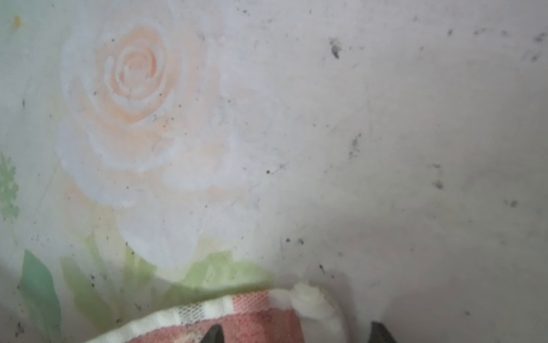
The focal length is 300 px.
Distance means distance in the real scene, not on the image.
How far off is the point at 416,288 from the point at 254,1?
0.105 metres

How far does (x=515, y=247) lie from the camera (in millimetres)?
77

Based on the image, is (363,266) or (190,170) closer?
(363,266)

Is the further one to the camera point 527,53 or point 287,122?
point 287,122

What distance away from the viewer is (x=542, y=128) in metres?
0.073

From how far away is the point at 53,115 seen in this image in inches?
6.16

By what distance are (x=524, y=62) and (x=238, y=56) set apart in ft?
0.291

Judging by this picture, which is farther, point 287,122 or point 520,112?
point 287,122

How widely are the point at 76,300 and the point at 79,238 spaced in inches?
1.19

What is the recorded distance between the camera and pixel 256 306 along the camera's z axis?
0.361 ft

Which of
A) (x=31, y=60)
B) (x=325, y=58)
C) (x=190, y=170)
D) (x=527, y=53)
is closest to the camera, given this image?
(x=527, y=53)

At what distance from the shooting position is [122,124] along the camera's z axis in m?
0.137

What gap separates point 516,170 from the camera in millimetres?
76

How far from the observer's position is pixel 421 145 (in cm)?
8.6

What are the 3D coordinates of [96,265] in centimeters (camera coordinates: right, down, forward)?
(-8.5, 4.2, 15.0)

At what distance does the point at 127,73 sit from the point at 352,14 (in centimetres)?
9.8

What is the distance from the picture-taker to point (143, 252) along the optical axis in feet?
0.448

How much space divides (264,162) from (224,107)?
0.026 metres

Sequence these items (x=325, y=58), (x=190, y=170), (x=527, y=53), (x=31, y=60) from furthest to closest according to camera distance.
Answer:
(x=31, y=60)
(x=190, y=170)
(x=325, y=58)
(x=527, y=53)

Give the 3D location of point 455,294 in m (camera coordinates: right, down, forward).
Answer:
(0.054, 0.034, 0.084)

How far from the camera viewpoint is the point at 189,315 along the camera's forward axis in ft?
0.405

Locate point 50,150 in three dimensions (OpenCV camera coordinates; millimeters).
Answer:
(-112, -10, 160)

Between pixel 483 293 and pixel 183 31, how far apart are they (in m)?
0.134
